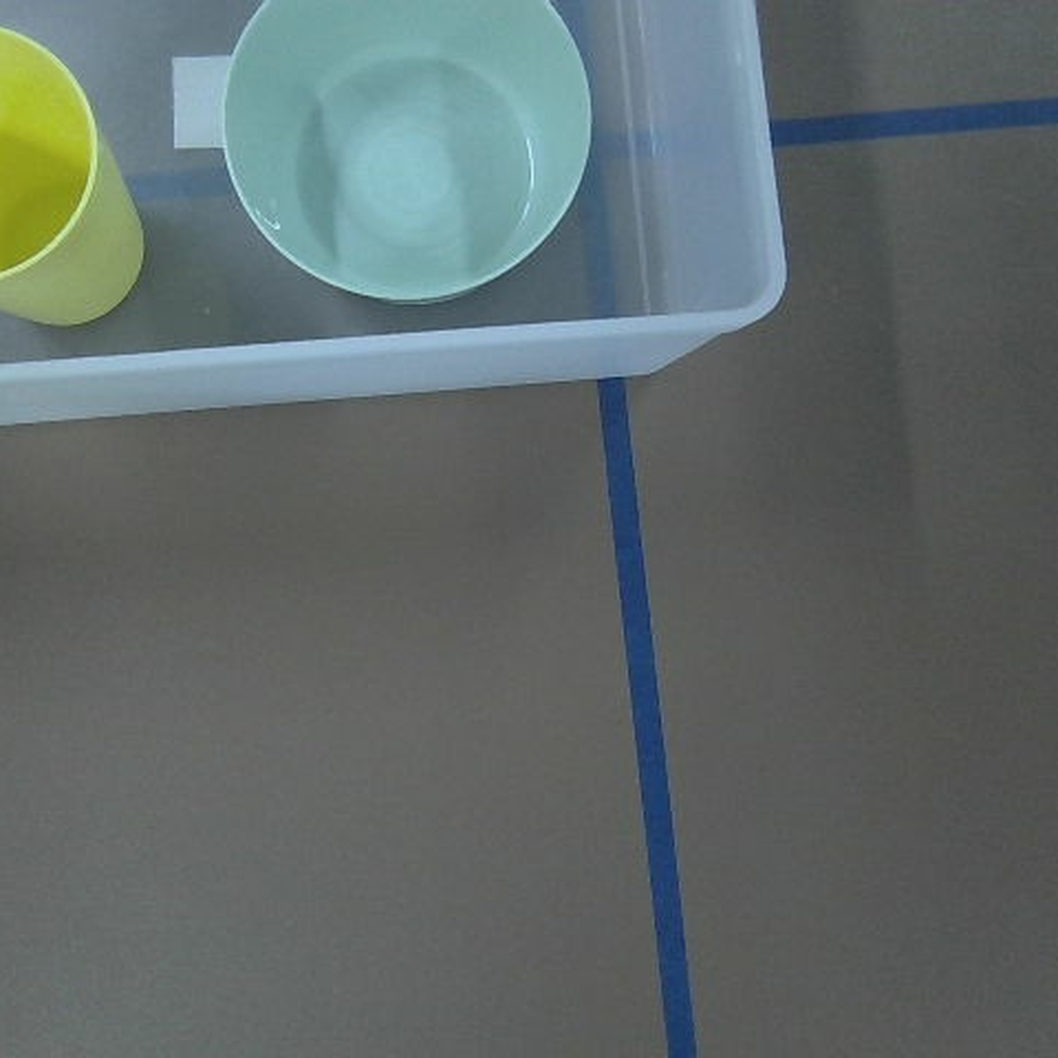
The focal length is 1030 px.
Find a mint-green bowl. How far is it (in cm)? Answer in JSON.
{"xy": [408, 137], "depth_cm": 37.6}
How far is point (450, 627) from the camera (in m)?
0.367
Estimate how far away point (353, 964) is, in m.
0.358
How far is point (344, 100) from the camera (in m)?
0.376
